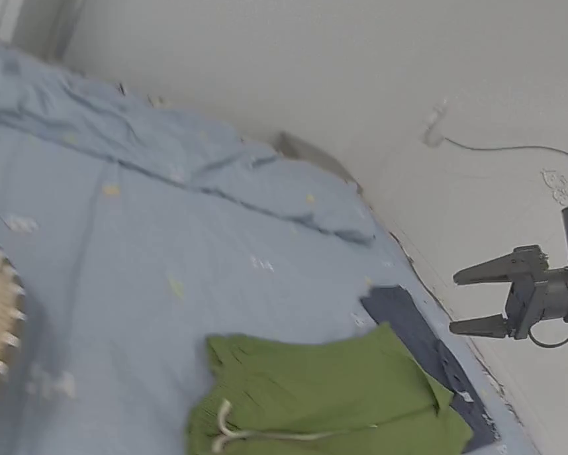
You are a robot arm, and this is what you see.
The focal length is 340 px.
1. Measure the point at (425, 279) to the point at (260, 361), straight line. (Unit: meters) Format: JSON
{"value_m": 0.934}
2. Measure the point at (432, 430) to the point at (424, 126), straight line. (Unit: meters) Format: JSON
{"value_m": 1.334}
3. Measure the point at (38, 298) to the point at (185, 74), straight line. (Unit: meters) Format: JSON
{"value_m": 1.506}
